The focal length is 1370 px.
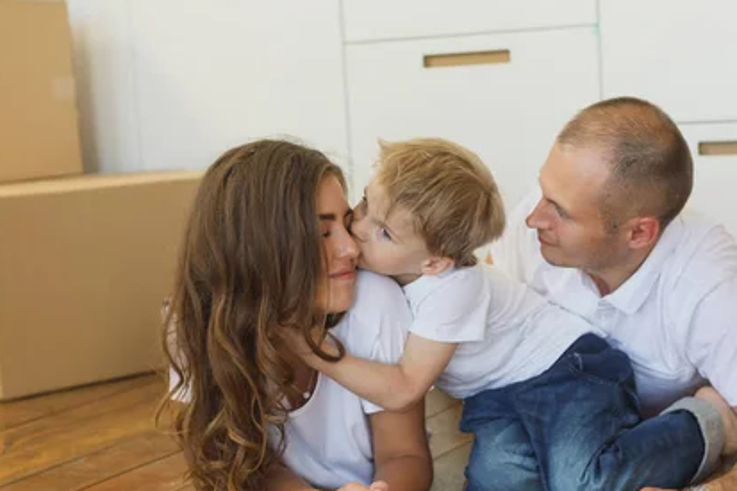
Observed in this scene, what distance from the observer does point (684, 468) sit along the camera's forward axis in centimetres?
185

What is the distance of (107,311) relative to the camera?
9.33 feet

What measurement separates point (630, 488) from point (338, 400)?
1.33 ft

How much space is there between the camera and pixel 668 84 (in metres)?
2.70

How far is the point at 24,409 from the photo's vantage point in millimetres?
2653

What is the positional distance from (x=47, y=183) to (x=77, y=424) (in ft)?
2.26

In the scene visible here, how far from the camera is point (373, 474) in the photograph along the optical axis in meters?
1.89

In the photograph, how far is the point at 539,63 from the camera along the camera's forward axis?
2.84m

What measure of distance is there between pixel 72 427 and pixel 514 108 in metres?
1.11

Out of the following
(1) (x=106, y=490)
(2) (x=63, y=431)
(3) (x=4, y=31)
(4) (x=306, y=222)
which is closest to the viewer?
(4) (x=306, y=222)

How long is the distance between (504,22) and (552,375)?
1.17 meters

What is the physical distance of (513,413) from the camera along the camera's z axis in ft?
6.31

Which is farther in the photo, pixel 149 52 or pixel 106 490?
pixel 149 52

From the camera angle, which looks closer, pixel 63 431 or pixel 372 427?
pixel 372 427

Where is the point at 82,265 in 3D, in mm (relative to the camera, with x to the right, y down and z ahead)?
(-583, 40, 2802)

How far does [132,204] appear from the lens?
289 centimetres

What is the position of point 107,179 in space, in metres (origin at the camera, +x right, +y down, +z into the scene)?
(-0.58, -0.15, 3.04)

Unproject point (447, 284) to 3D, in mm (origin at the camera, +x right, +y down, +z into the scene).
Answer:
(101, 51, 1769)

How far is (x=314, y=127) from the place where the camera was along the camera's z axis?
10.4ft

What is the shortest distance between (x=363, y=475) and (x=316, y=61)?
1.46 meters

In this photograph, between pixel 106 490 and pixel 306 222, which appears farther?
pixel 106 490

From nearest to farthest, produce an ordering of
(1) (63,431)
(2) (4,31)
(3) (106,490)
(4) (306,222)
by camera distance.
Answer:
(4) (306,222) < (3) (106,490) < (1) (63,431) < (2) (4,31)

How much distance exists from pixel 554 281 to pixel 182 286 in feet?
1.94
